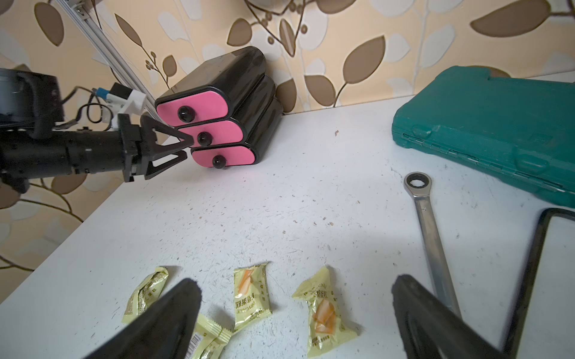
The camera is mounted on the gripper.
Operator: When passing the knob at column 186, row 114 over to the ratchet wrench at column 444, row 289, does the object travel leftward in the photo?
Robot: no
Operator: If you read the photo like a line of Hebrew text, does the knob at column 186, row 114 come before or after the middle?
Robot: after
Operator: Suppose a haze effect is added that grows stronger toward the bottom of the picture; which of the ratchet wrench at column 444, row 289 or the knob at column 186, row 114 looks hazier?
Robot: the ratchet wrench
